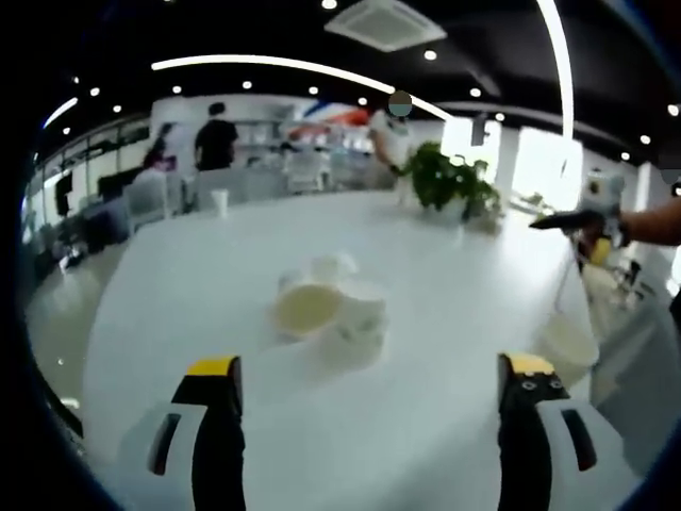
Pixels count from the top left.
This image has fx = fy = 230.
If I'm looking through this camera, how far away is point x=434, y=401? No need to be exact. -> Approx. 19 cm.
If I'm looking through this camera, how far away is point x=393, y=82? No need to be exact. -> Approx. 378 cm.
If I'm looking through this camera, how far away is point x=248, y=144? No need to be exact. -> Approx. 385 cm.
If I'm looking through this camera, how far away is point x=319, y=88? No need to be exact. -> Approx. 418 cm.
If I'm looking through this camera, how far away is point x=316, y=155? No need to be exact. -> Approx. 276 cm.
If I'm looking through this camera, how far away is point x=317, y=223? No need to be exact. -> Approx. 68 cm.
